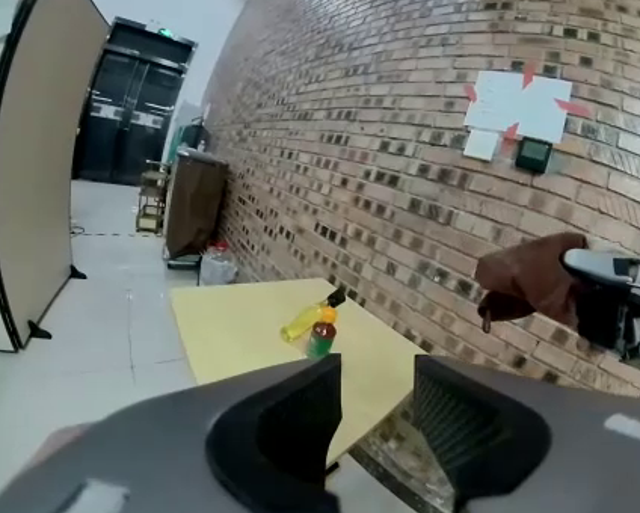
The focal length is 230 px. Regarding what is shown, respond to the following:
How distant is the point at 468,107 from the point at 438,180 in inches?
10.36

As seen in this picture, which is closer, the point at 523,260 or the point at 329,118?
the point at 523,260

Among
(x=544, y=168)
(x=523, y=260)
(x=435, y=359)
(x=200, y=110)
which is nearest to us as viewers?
(x=435, y=359)

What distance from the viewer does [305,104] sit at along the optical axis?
1.201 metres

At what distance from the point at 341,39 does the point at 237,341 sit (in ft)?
4.999

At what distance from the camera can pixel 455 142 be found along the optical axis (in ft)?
1.886

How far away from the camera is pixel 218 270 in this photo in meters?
1.696

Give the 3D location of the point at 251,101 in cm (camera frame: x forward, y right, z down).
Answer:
(188.2, -69.5, -141.1)

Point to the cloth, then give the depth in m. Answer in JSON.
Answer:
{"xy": [530, 281], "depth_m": 0.170}

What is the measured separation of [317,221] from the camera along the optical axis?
1.082 metres

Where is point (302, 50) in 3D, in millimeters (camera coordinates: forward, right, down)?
(1289, -200, -1444)

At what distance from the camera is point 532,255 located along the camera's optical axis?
0.173 meters

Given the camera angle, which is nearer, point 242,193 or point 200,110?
point 242,193

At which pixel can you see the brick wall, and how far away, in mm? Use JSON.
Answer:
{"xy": [387, 142], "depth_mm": 775}

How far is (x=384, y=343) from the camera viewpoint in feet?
2.202

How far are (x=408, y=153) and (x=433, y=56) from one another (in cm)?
41.4

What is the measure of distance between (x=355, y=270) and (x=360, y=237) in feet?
0.444

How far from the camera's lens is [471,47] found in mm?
486

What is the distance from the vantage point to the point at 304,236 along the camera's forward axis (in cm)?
116.5
